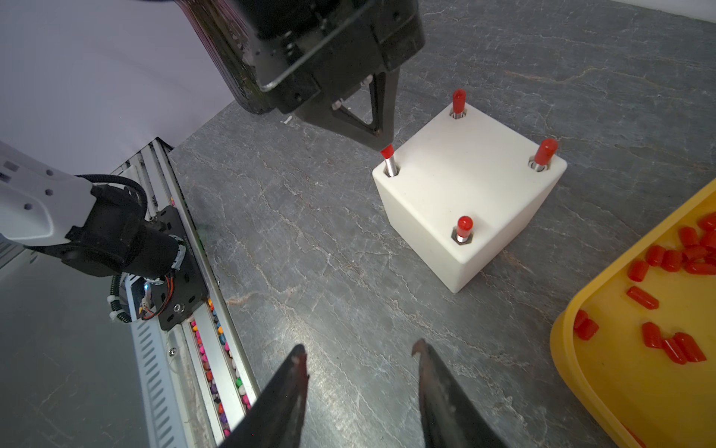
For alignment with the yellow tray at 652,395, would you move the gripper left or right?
Aligning the TCP with the yellow tray at 652,395 requires a shift to the right.
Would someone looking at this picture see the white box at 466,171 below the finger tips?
No.
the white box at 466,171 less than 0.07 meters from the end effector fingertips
No
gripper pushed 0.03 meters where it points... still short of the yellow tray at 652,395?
Yes
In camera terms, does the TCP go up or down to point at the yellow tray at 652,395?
Pointing the TCP at the yellow tray at 652,395 means moving it in the image down.
